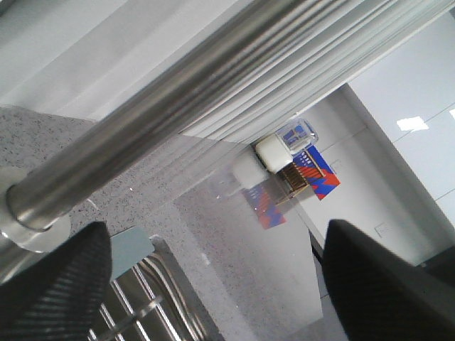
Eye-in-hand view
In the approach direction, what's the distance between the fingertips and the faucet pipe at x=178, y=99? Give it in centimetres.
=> 2.8 cm
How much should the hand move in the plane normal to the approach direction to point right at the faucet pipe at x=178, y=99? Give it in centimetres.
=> left 1.4 cm; up 4.4 cm
